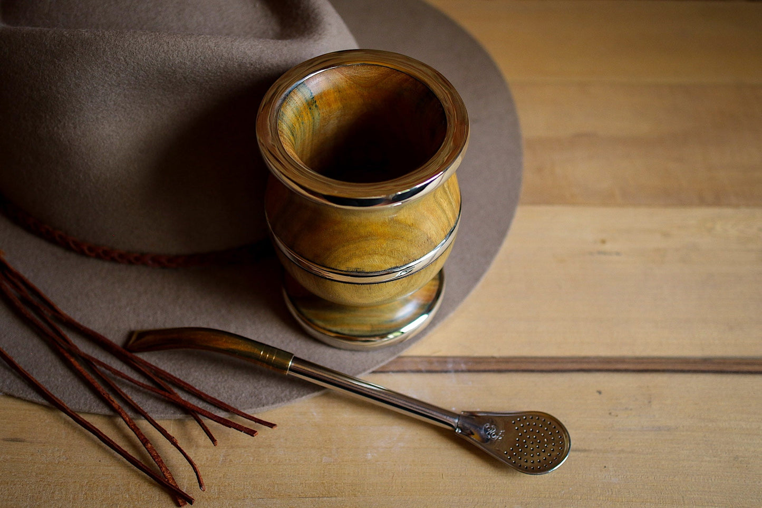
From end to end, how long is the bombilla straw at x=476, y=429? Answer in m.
0.175 meters
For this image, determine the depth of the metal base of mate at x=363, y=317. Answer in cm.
37.2 centimeters
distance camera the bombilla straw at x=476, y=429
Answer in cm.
34.8 centimeters
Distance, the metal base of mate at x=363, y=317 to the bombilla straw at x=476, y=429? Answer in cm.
6.5 centimeters
